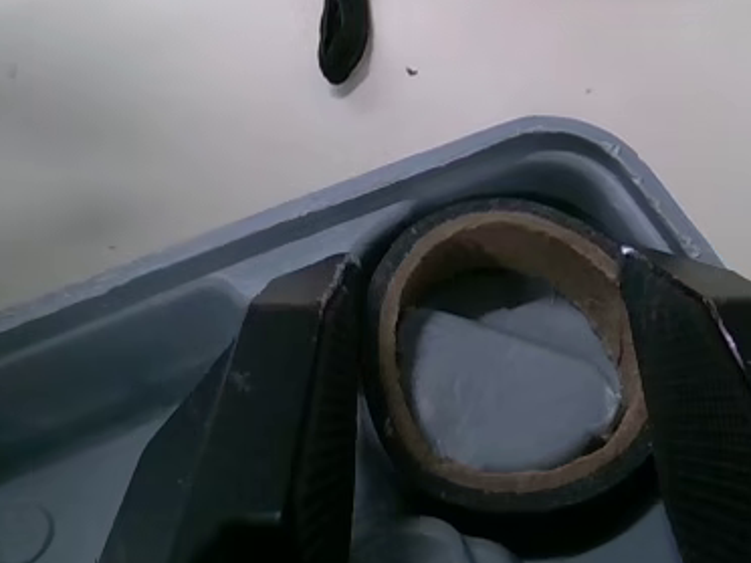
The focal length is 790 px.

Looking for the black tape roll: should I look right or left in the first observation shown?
right
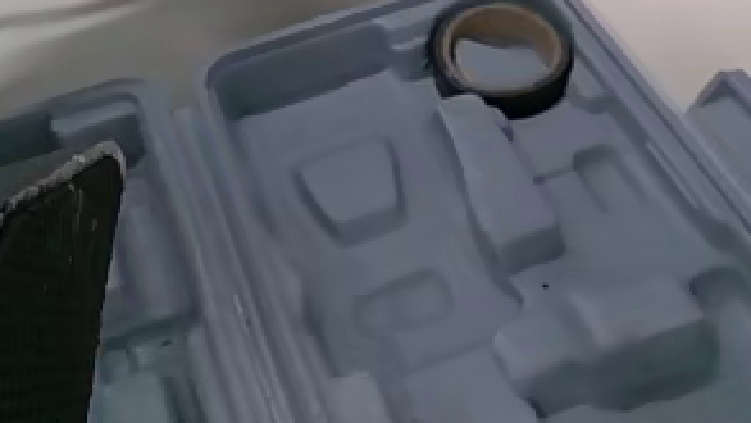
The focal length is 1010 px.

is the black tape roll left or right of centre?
right
